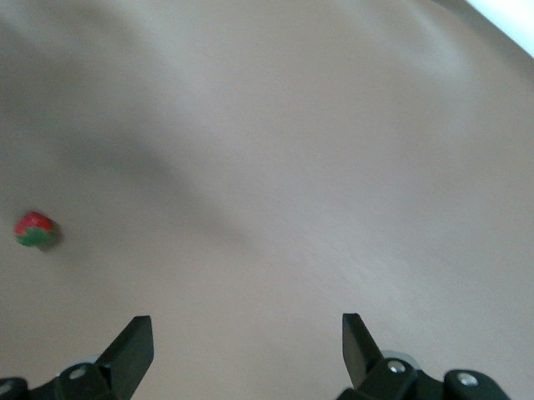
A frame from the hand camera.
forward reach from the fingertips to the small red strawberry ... 16 centimeters
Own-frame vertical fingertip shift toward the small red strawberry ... Up
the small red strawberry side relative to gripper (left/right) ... Left
